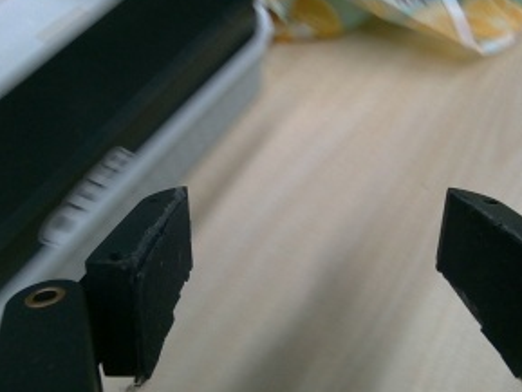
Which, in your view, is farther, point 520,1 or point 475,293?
point 520,1

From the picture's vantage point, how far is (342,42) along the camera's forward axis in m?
0.229

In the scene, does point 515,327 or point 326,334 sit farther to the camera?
point 326,334

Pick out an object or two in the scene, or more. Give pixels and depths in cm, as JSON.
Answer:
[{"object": "tray wall", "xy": [170, 163], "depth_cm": 16.9}]

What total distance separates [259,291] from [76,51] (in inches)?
4.76

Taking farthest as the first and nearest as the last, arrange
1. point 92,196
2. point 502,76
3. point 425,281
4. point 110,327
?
point 502,76 > point 425,281 > point 92,196 > point 110,327

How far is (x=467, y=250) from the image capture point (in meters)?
0.089

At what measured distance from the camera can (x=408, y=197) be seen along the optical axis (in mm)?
182

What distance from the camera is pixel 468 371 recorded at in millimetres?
148

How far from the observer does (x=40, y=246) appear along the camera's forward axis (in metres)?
0.133

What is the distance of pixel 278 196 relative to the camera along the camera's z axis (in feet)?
0.612

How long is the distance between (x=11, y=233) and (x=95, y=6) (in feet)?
0.609

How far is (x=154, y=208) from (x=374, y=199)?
12.2 centimetres

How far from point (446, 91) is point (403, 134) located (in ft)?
0.133

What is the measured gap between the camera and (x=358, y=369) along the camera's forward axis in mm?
151

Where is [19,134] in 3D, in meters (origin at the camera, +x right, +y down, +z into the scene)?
(-0.083, -0.021, 0.139)

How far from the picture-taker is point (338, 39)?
231 millimetres

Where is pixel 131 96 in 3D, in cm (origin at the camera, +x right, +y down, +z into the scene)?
(-4.7, -3.6, 14.5)
